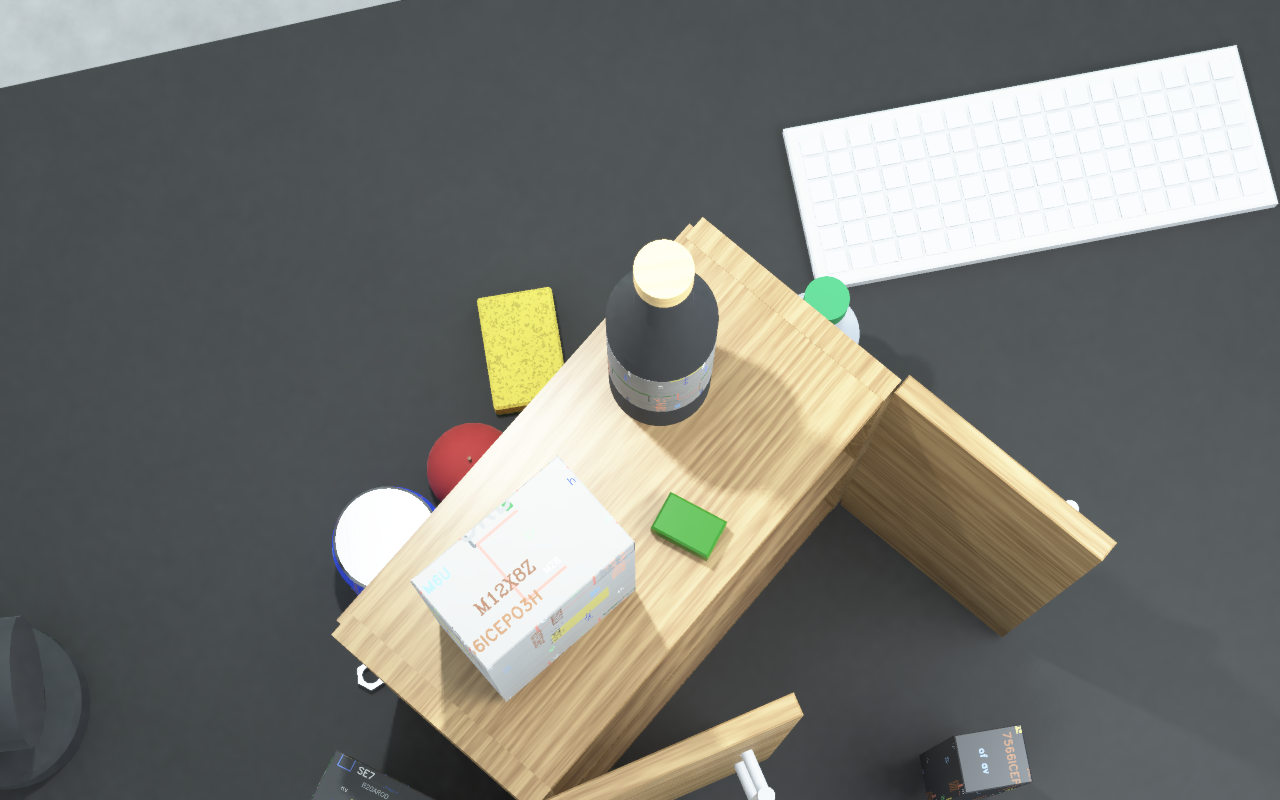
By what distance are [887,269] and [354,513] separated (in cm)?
44.6

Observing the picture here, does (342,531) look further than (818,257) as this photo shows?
No

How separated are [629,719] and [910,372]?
1.315ft

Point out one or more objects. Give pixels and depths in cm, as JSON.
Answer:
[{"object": "bottle", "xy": [661, 336], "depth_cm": 119.2}, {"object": "box", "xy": [530, 578], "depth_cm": 115.9}]

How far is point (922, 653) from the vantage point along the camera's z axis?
1709 millimetres

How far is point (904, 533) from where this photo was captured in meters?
1.654

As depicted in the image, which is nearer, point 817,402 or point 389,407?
point 817,402

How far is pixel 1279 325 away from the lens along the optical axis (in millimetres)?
1763

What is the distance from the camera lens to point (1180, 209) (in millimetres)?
1768

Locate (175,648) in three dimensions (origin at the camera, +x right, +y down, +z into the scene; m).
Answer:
(-0.341, 0.183, 1.709)

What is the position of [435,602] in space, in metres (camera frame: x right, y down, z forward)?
(-0.102, 0.101, 1.156)

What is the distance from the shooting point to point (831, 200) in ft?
5.804

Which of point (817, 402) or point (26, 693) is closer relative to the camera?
point (817, 402)

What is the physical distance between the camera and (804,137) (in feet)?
5.830

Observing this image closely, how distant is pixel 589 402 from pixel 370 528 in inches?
12.53

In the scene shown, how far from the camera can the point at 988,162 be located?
1.773 metres

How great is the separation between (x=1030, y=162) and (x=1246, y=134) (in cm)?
16.7

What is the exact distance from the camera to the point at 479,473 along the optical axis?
1349mm
